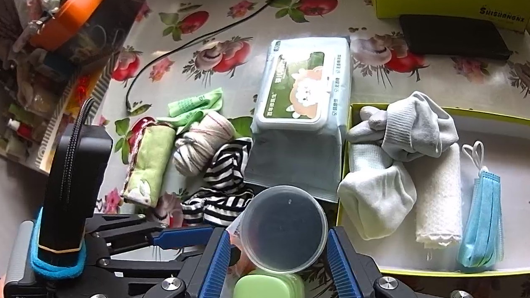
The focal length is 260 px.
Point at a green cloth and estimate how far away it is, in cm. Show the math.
Position in the image: (185, 112)
Edge pixels: (167, 123), (222, 89)
Size in pixels = sqrt((222 - 167)^2 + (123 - 89)^2) = 65 px
Actual size ≈ 8.6 cm
Distance = focal length * actual size / size in pixels = 260 * 8.6 / 65 = 34.4 cm
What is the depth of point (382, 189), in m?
0.20
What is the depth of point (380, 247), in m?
0.22
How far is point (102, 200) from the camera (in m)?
0.36
